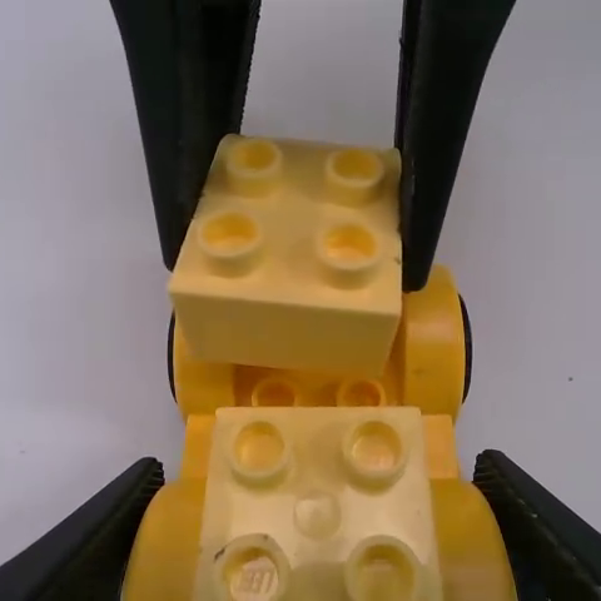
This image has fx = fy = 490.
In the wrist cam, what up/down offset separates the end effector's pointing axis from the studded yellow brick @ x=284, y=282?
0.044 metres up

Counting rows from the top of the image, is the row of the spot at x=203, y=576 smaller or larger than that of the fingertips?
larger

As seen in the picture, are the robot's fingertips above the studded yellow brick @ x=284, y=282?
no

